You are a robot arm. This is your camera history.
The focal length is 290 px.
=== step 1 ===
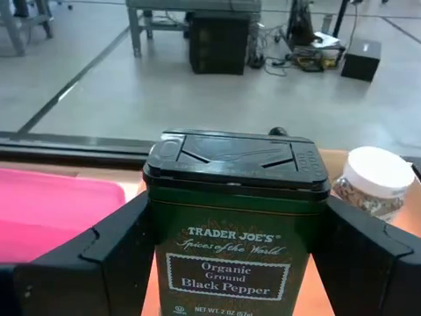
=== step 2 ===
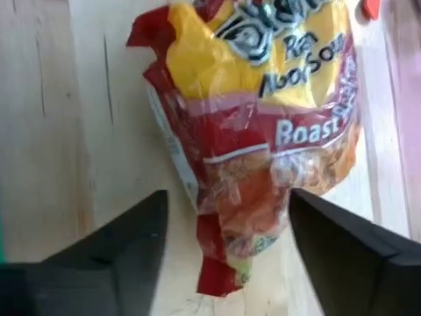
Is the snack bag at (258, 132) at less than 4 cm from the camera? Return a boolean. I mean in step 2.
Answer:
false
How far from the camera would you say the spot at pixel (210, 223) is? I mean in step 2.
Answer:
roughly 10.8 cm
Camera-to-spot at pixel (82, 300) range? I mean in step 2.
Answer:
roughly 4.8 cm
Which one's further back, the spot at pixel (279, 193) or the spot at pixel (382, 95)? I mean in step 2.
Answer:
the spot at pixel (382, 95)
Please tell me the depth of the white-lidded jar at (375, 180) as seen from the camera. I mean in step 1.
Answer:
roughly 20.4 cm
